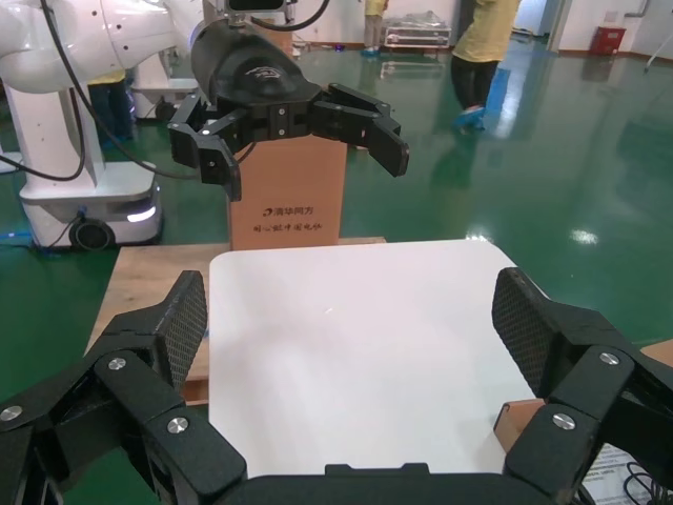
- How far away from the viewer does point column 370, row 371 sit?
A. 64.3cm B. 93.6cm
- A. 64.3cm
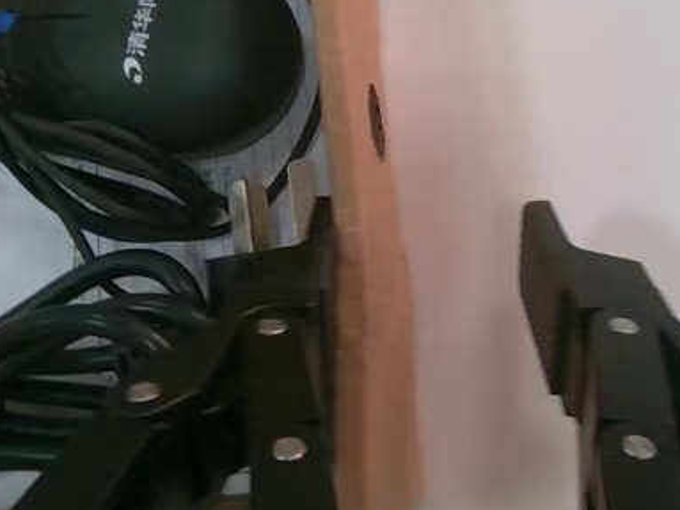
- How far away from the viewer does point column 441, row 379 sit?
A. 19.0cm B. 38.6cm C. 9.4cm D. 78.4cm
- A. 19.0cm
